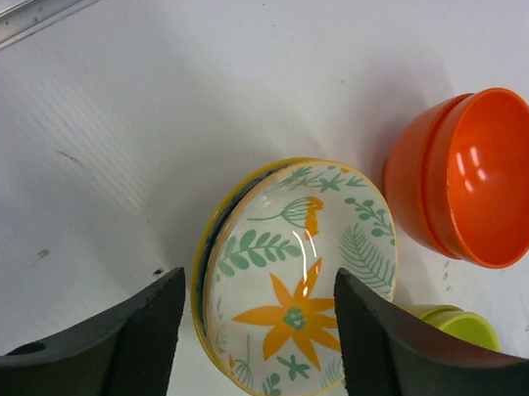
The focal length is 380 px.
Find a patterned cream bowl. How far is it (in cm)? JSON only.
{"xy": [295, 281], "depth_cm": 23.7}
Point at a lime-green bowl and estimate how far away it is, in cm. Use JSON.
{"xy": [462, 323], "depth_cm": 26.6}
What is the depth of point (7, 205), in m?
0.17
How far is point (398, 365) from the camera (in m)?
0.08
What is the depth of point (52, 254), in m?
0.19
